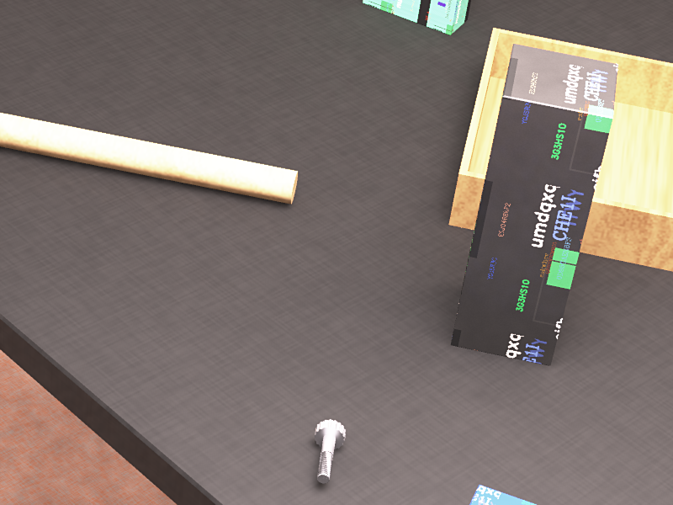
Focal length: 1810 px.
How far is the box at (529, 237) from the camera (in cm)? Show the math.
True size ≈ 21.2 cm
Edges: (505, 356), (568, 54)
Apparent size = √((568 - 505)² + (356 - 54)²) = 309 px
Distance from the camera = focal length · true size / apparent size = 1810 · 21.2 / 309 = 124.2 cm
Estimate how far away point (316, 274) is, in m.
1.282
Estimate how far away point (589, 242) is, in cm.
134.0
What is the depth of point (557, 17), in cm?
164.4
